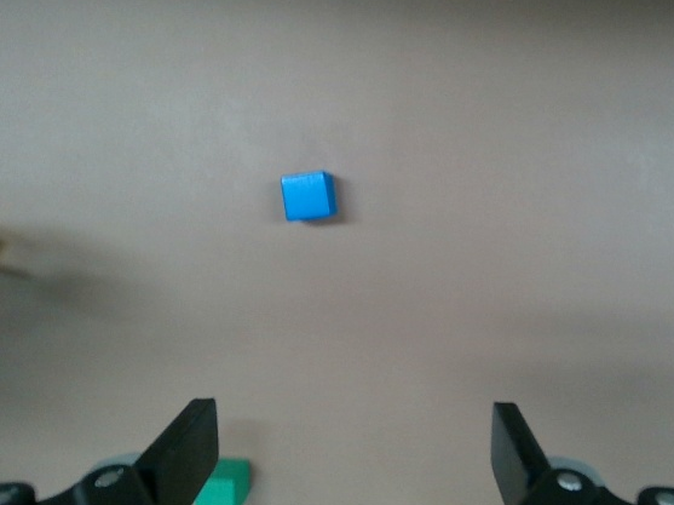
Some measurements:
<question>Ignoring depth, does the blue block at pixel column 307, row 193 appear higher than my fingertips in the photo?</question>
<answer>Yes</answer>
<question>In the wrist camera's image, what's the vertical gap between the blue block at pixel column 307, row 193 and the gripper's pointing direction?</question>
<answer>Up 73 mm</answer>
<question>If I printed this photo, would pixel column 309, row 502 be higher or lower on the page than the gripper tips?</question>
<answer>Lower</answer>
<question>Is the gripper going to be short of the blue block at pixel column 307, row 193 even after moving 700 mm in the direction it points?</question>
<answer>No</answer>
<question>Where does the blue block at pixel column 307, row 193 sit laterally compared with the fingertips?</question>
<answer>Left 75 mm</answer>
